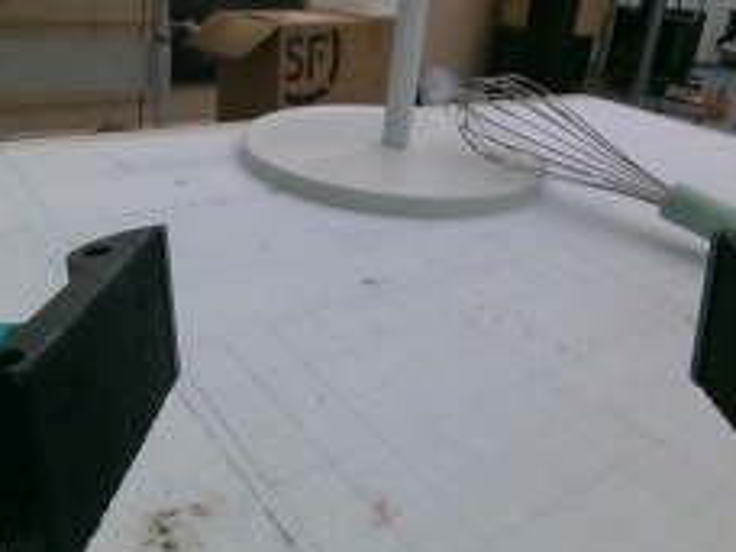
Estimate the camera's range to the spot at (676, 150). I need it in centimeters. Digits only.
59.7
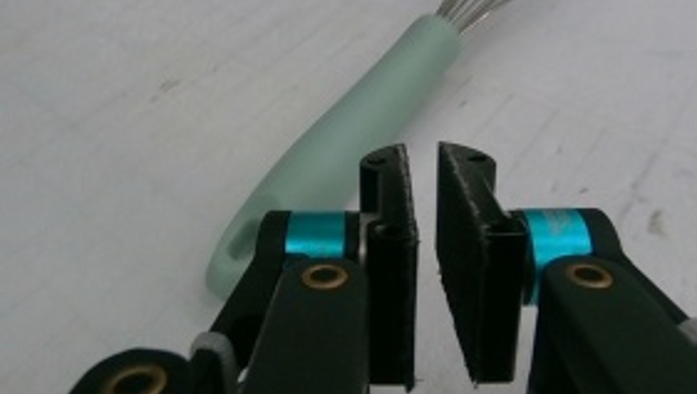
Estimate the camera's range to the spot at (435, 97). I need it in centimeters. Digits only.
22.0
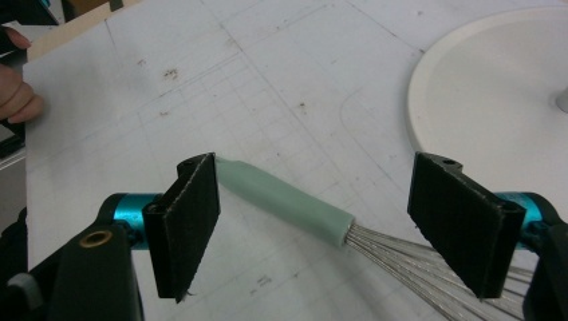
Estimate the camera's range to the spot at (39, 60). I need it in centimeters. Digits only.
38.9
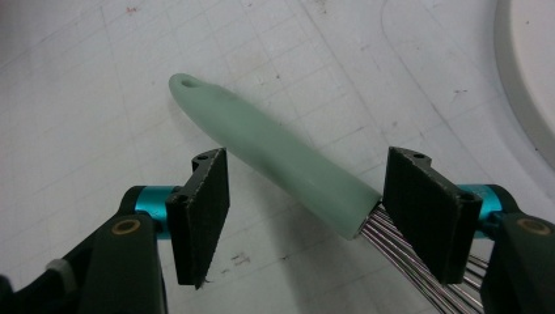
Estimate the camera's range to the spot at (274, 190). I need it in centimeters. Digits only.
13.8
